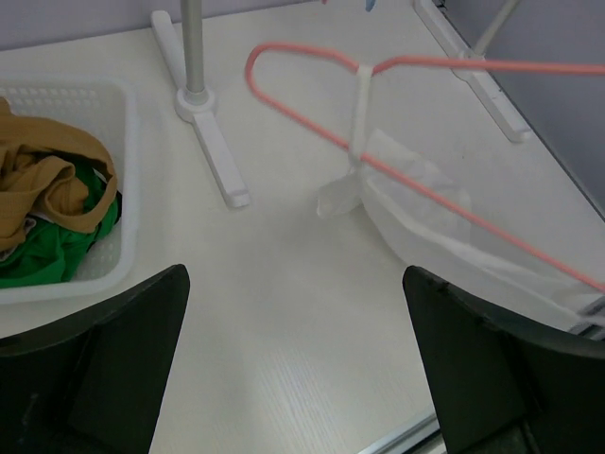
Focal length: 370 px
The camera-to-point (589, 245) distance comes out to 23.6 in.
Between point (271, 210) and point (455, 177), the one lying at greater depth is point (455, 177).
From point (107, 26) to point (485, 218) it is 26.5 in.
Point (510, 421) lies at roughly 3.1 in from the camera.
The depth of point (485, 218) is 22.8 in.
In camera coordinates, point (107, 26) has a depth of 22.8 in.
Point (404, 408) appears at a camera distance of 17.4 in.
